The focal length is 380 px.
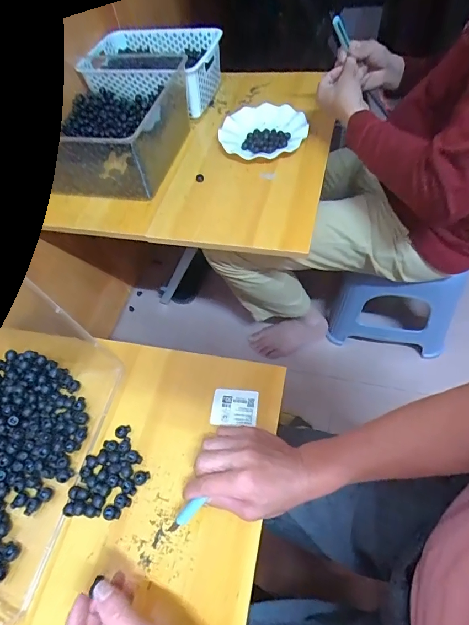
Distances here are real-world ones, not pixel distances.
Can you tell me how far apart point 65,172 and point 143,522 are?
700 millimetres

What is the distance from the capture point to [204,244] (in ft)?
2.21

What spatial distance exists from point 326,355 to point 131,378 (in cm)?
66.6

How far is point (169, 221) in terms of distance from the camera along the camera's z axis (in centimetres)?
70.5

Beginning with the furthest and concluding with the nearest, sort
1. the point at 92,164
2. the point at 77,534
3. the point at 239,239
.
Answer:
the point at 92,164 > the point at 239,239 > the point at 77,534

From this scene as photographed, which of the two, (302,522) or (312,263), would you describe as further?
(312,263)

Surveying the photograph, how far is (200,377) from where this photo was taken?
520 mm

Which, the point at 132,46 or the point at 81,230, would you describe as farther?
the point at 132,46

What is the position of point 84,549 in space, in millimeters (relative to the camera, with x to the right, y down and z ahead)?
(-170, 268, 425)

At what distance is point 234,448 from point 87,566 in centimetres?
21.2

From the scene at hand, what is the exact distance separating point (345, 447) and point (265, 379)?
0.440 feet

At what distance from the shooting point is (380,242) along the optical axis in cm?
69.9

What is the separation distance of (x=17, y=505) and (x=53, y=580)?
94mm

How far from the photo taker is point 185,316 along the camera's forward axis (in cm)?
116.6

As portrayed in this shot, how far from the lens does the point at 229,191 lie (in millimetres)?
730

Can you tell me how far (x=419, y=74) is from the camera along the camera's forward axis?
75.6 cm

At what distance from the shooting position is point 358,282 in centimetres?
87.4

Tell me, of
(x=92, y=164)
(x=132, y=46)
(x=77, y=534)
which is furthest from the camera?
(x=132, y=46)

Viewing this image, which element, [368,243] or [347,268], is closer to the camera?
[368,243]

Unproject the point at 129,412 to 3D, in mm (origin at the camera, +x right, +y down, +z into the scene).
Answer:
(-141, 134, 503)

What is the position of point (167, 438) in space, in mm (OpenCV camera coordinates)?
(-86, 161, 481)

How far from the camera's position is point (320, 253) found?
72.2 cm

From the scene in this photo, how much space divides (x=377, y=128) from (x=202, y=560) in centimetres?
65.3
